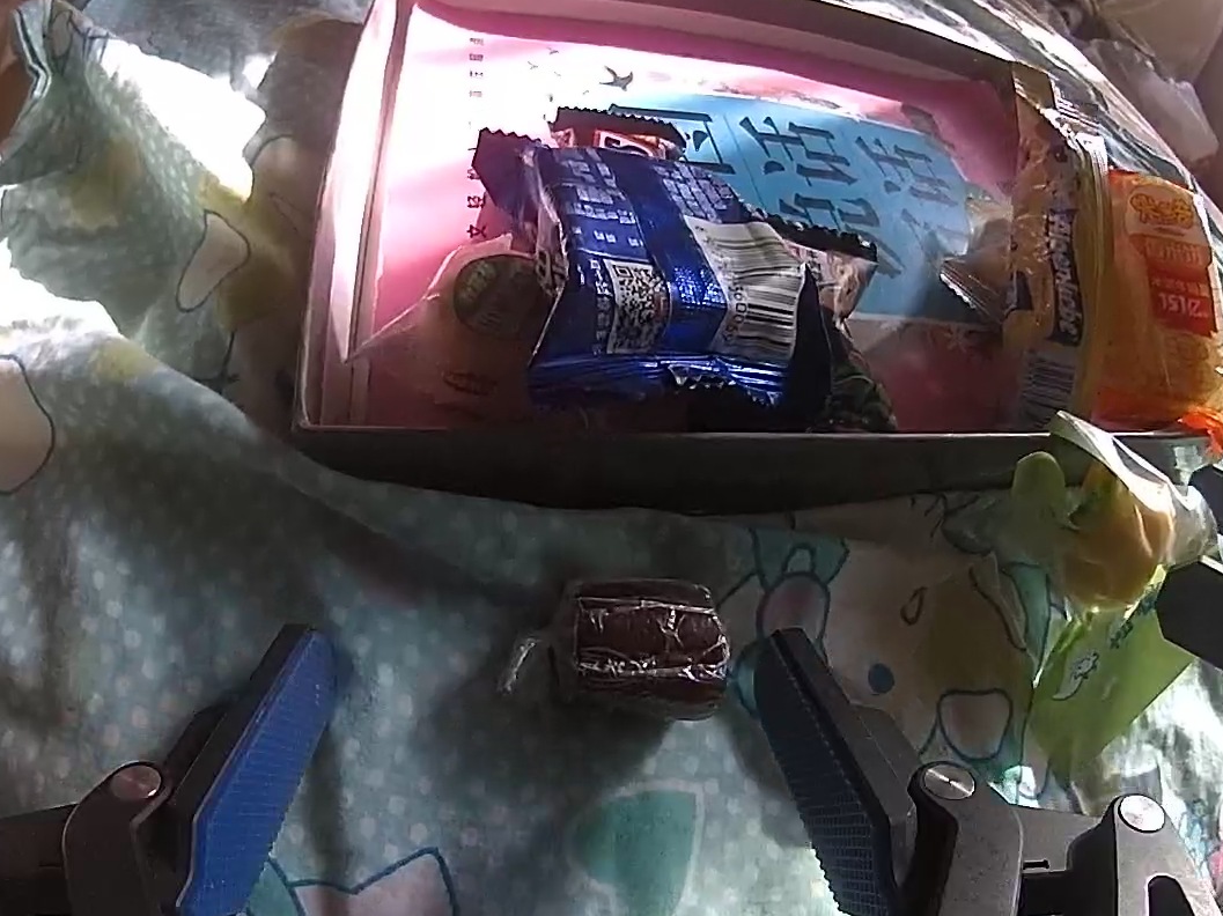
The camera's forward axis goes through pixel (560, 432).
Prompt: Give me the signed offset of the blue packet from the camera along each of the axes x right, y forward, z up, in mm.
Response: (16, 116, 30)

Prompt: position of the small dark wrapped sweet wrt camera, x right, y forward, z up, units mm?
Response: (15, 119, -34)

